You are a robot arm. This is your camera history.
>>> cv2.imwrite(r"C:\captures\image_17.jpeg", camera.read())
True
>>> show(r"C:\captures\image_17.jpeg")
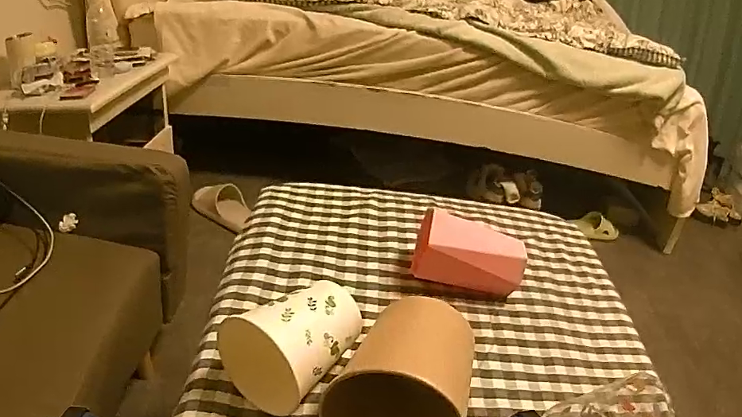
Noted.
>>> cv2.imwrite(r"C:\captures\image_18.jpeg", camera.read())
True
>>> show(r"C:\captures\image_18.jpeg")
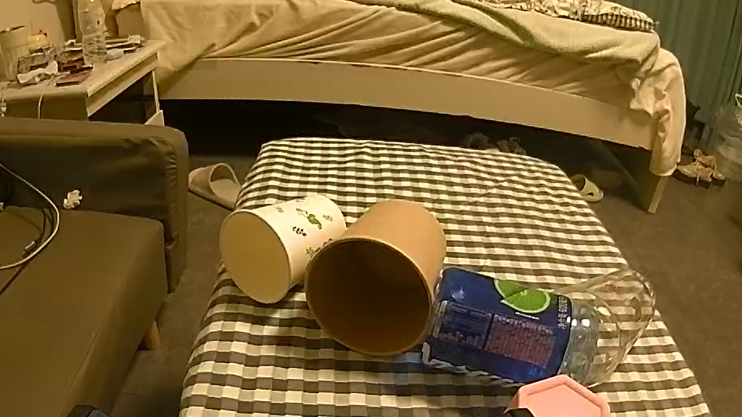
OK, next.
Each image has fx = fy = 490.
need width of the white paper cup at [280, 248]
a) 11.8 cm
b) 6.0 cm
b
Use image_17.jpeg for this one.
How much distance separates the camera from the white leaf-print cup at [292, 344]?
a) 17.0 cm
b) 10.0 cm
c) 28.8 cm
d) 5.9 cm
c
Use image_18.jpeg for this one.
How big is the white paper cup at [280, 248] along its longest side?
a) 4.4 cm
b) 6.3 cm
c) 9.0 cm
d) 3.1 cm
c
